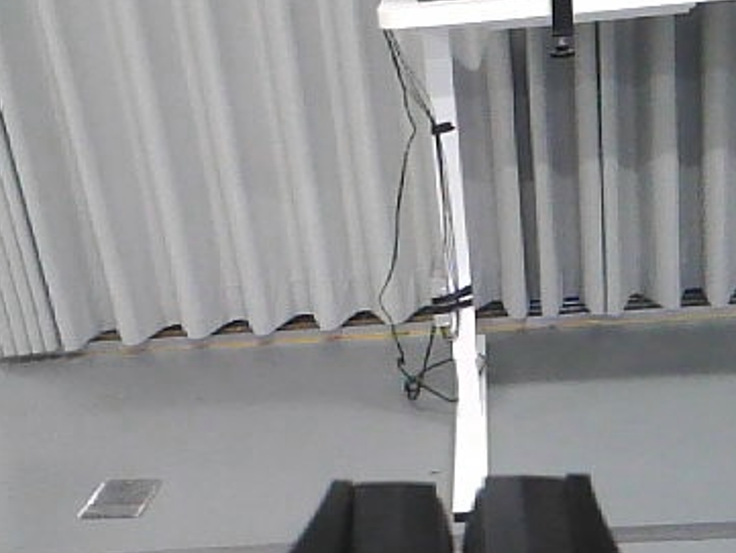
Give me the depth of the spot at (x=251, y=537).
Its depth is about 170.6 centimeters.

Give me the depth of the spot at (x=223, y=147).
Its depth is about 224.4 centimeters.

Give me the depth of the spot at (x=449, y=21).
Its depth is about 140.7 centimeters.

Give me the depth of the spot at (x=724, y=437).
Its depth is about 180.3 centimeters.

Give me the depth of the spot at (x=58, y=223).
Its depth is about 238.7 centimeters.

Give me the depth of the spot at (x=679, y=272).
Its depth is about 226.3 centimeters.

